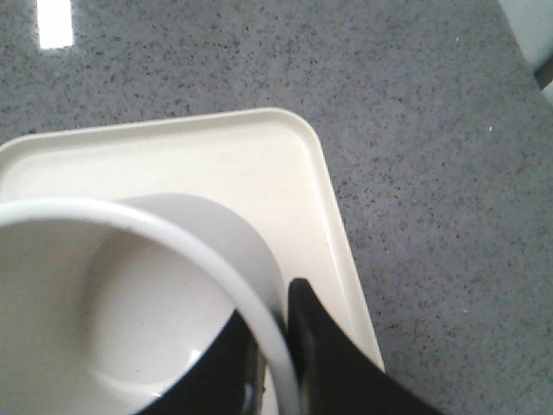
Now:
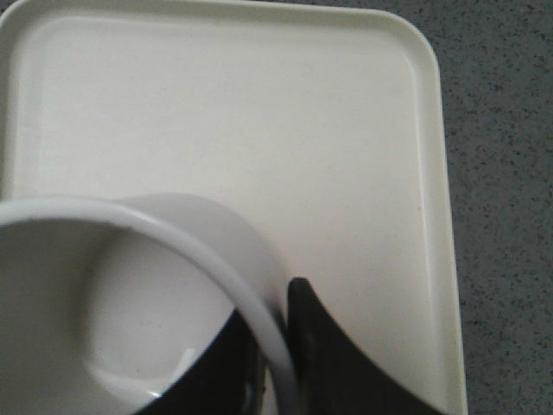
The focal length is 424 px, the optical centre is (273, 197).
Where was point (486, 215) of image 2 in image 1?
[382, 240]
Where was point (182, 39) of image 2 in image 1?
[125, 155]
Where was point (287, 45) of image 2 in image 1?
[205, 144]
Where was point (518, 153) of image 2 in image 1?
[397, 188]
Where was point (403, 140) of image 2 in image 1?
[305, 195]
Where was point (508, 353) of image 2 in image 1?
[423, 346]
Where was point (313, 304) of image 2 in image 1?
on the gripper
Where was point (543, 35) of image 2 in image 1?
[398, 99]
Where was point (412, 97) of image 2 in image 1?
[306, 163]
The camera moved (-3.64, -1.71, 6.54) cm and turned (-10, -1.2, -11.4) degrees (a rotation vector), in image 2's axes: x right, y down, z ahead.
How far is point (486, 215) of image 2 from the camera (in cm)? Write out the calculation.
Same point in image 1: (382, 240)
Lens distortion: small
With the camera's turn undone = (382, 240) rotated by (10, 1.2, 11.4) degrees = (387, 188)
Disparity in x = 387 - 486 = -99 px
Pixels from centre = 387 - 273 = 114 px
Depth = (focal length * move right - pixels from centre * move ahead) / disparity = (424 * (-3.64) - 114 * 6.54) / (-99) = (-1543.36 - 745.56) / (-99) = -2288.92 / (-99) = 23.1 cm
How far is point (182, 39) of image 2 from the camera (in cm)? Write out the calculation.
Same point in image 1: (125, 155)
Lens distortion: small
With the camera's turn undone = (125, 155) rotated by (10, 1.2, 11.4) degrees = (148, 50)
Disparity in x = 148 - 182 = -34 px
Pixels from centre = 148 - 273 = -125 px
Depth = (focal length * move right - pixels from centre * move ahead) / disparity = (424 * (-3.64) - (-125) * 6.54) / (-34) = (-1543.36 - (-817.5)) / (-34) = -725.86 / (-34) = 21.3 cm
